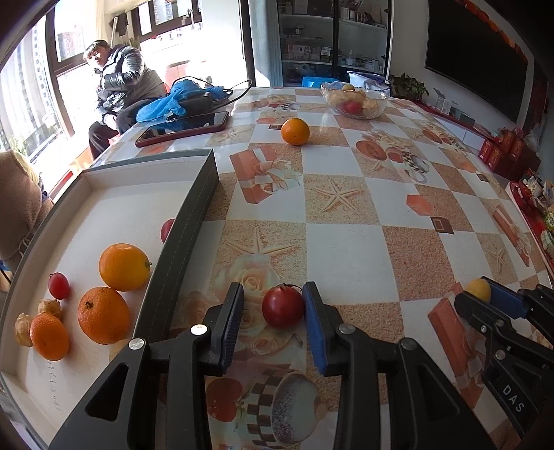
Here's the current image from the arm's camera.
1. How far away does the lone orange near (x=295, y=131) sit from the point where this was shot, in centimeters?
approx. 21.9 centimeters
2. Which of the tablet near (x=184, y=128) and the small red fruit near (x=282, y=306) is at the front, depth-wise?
the small red fruit
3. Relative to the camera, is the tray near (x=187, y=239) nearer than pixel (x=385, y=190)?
yep
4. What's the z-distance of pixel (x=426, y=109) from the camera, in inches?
approx. 51.8 inches
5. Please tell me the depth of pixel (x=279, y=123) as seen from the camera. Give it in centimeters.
approx. 28.6 centimeters
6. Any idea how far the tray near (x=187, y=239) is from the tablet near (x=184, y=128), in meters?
approx. 0.241 meters
